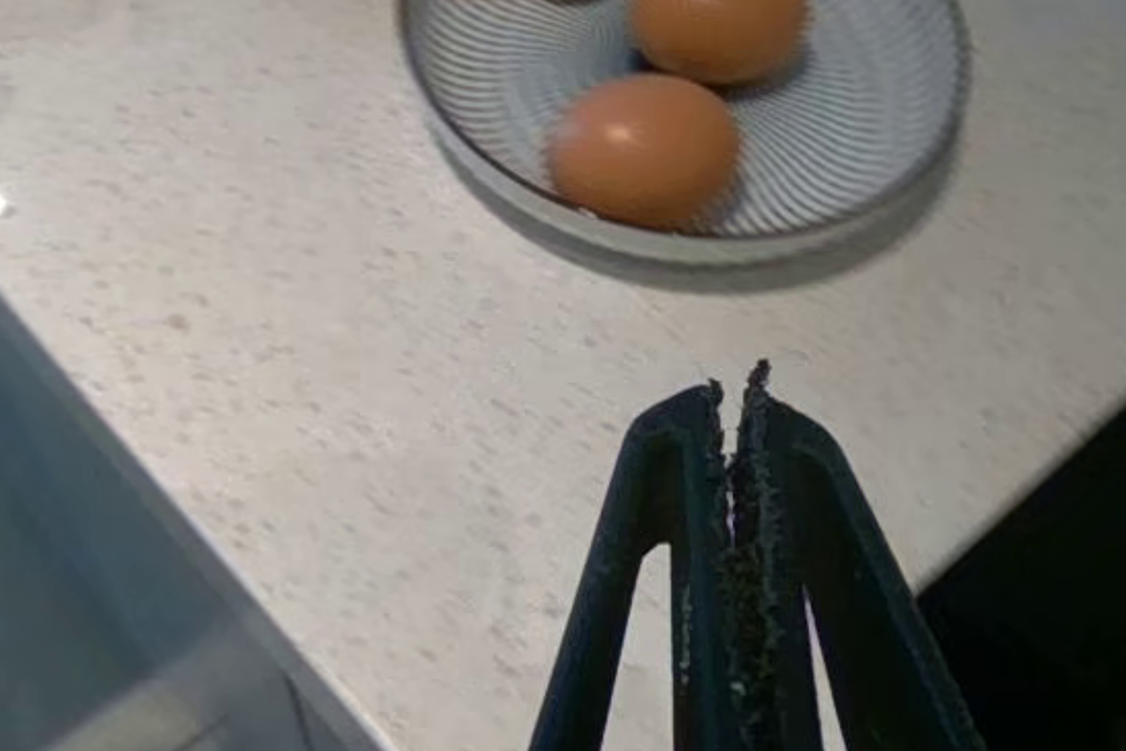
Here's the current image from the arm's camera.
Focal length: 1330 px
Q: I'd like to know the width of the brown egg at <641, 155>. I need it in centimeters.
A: 5.2
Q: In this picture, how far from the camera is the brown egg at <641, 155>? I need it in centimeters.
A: 37.4
